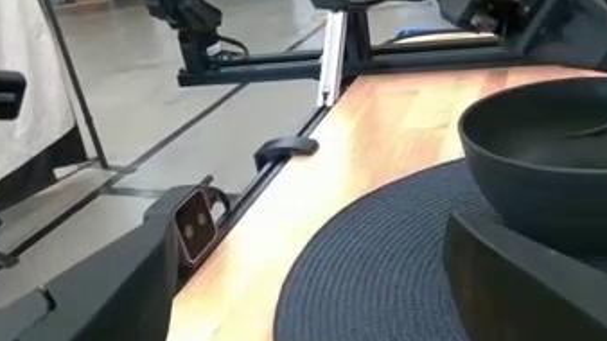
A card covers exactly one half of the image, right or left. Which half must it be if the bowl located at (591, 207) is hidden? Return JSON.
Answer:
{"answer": "right"}
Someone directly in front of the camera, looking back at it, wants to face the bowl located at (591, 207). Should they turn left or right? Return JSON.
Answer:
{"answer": "left"}
